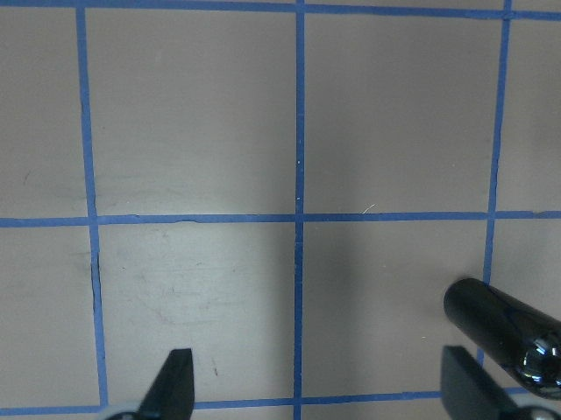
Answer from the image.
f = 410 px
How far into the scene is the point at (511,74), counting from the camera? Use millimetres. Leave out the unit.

480

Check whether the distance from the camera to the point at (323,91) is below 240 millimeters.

No

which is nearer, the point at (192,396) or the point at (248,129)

point at (192,396)

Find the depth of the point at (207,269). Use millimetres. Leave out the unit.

486

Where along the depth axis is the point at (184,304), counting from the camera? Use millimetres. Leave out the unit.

490

